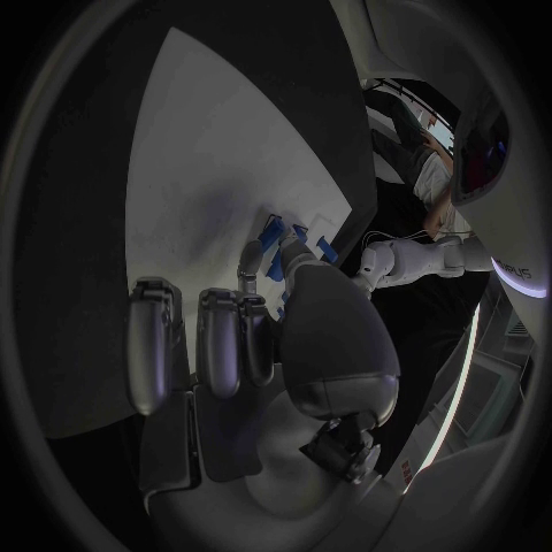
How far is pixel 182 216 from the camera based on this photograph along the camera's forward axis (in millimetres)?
97

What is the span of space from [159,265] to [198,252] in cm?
3.5

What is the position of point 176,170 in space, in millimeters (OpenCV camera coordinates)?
(-59, -51, 76)

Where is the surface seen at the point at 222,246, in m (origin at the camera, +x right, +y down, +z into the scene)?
(-0.047, -0.022, 0.142)

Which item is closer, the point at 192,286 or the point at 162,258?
the point at 162,258

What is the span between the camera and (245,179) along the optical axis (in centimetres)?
11.5

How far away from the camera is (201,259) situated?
0.133 m

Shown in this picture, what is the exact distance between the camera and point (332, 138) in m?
0.149

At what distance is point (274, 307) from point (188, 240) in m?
0.271

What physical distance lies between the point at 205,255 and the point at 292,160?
111 mm

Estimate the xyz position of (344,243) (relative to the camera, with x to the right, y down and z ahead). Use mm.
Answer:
(241, -86, 478)

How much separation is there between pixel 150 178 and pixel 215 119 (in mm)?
49

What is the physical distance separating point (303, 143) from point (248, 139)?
0.062 meters

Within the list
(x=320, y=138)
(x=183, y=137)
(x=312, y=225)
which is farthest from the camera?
(x=312, y=225)

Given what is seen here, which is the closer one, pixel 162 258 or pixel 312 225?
pixel 162 258

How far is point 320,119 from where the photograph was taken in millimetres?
121

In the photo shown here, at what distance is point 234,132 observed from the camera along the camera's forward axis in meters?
0.085

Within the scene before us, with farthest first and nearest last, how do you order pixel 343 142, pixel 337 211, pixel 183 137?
pixel 337 211 → pixel 343 142 → pixel 183 137

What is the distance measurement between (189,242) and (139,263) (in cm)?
4.2

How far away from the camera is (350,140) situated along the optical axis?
17.1cm

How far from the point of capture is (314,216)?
229 mm

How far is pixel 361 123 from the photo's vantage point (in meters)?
0.161

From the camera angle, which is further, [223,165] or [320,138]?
[320,138]
